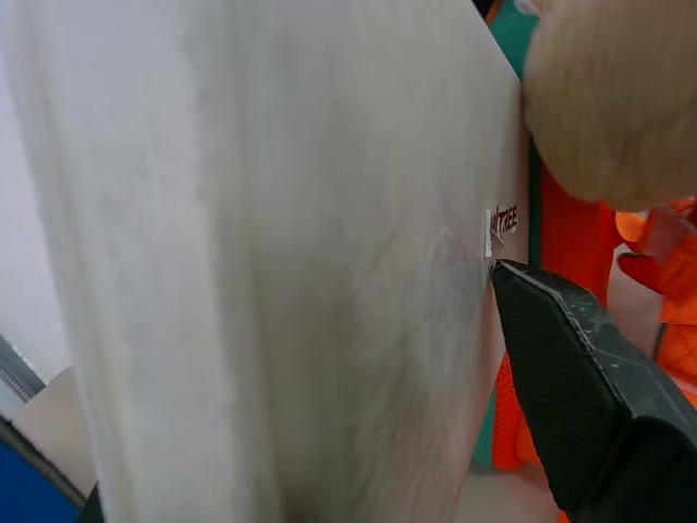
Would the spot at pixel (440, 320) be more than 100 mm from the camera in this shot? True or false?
False

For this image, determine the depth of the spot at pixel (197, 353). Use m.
0.045 m

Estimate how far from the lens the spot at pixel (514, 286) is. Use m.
0.086 m

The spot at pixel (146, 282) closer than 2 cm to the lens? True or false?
False

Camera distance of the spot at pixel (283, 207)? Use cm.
4.6 cm

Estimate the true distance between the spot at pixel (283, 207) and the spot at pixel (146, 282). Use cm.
1.6 cm

